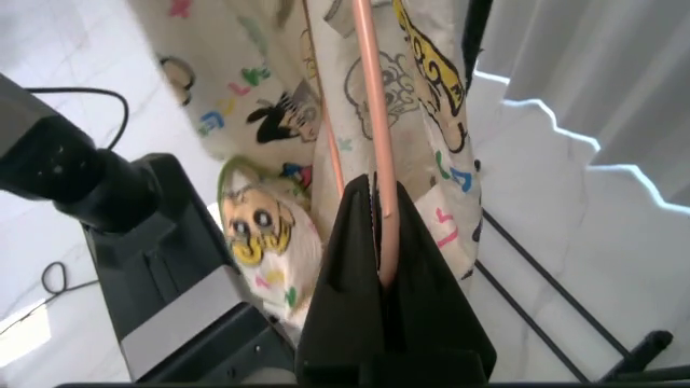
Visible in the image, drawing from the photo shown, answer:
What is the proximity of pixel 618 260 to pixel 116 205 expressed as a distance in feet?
4.347

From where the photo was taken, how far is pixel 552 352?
37.26 inches

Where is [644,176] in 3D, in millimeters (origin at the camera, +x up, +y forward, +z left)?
(56, 1169, -1050)

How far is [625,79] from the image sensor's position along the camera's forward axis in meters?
1.054

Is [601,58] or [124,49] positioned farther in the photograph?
[124,49]

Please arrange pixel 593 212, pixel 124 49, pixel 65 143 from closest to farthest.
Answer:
pixel 65 143 < pixel 593 212 < pixel 124 49

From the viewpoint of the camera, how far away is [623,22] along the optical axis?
974 mm

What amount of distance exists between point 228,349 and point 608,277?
3.809ft

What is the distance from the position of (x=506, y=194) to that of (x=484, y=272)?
313mm

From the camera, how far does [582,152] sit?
126.6 centimetres

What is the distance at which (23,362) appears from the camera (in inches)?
42.63

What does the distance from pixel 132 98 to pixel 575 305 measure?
203.0cm

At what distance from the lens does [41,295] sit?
119.6cm

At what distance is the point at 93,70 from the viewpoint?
1.864 m

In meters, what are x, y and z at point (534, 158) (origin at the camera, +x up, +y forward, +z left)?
(0.126, 1.281, -0.724)

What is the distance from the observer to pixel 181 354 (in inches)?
14.13

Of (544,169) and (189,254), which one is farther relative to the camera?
(544,169)

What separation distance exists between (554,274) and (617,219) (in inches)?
12.13

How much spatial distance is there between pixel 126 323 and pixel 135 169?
0.601ft

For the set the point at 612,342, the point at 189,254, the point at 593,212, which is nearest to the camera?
the point at 189,254

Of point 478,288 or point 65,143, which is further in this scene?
point 478,288

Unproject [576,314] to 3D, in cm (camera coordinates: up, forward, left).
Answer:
(-35.6, 98.9, -68.8)

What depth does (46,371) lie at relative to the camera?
106.0cm
